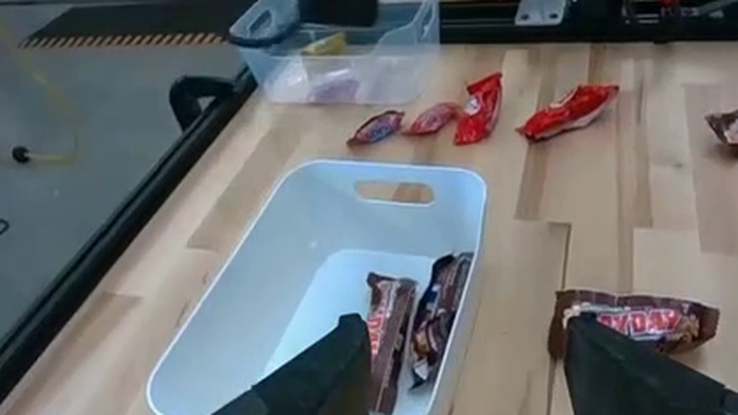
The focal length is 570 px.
1. Guess how far the surface at (735, 45) is from the lens. Use a full sentence.
Along the camera's viewing axis, the surface at (735, 45) is 541 millimetres out.
2. the depth at the surface at (202, 41)? Use a full sentence.
The surface at (202, 41) lies at roughly 2949 millimetres from the camera.
3. How far from the camera would you say the surface at (97, 57) is? Use a full sentence.
The scene depth at the surface at (97, 57) is 3046 millimetres.
4. How far away does the surface at (237, 361) sit from the point where this was shot? Use a full sentence.
The surface at (237, 361) sits 346 millimetres from the camera.
5. Please report the distance between the lens and the surface at (438, 306). Use a full sentence.
In this image, the depth of the surface at (438, 306) is roughly 338 millimetres.
6. quick check: the surface at (2, 237) or the surface at (578, 253) closer to cam? Use a full sentence.
Between the surface at (2, 237) and the surface at (578, 253), the one that comes first in depth is the surface at (578, 253).
